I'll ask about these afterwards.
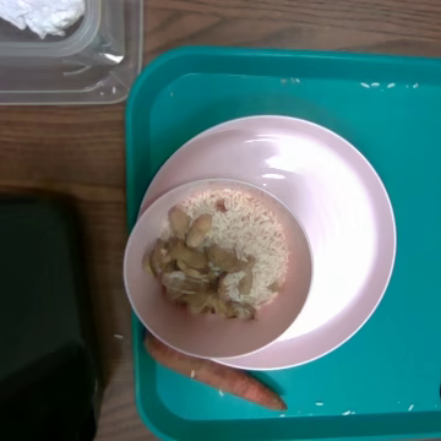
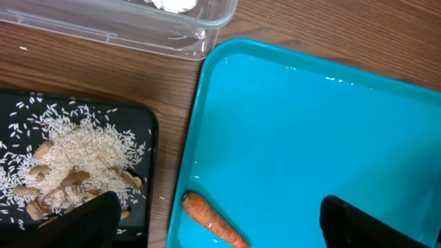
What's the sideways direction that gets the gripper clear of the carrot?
Right.
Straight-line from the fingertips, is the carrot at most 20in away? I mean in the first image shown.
Yes.
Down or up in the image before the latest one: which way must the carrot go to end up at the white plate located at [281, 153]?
Up.
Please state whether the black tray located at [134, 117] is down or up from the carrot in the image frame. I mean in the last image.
Up.
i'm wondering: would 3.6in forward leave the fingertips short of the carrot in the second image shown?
Yes.
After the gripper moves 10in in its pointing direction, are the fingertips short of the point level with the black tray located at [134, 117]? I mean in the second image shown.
No.
